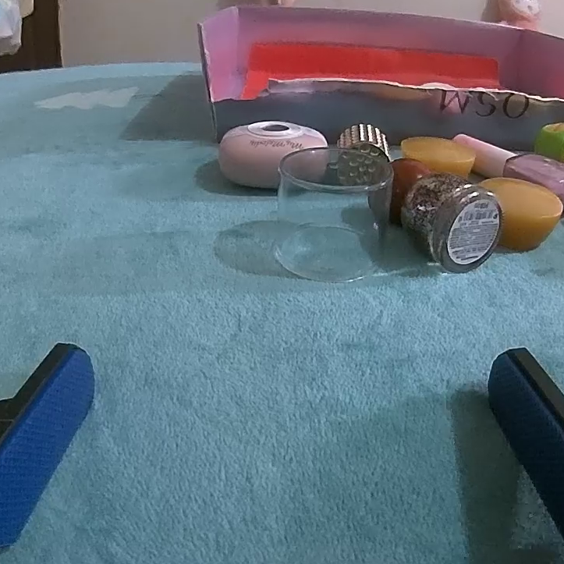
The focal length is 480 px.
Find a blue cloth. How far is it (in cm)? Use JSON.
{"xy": [290, 509], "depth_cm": 8.2}
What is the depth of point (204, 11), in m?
1.323
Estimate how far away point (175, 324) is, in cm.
13.3
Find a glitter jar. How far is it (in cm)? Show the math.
Location: (450, 218)
Edges: (432, 259), (470, 183)
Span in the image = sqrt((470 - 432)**2 + (259 - 183)**2) = 85 px
True span ~ 2.9 cm
Distance = focal length * true span / span in the image = 480 * 2.9 / 85 = 16.4 cm
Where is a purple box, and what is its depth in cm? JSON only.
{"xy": [550, 76], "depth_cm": 40.9}
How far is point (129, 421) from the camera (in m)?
0.100
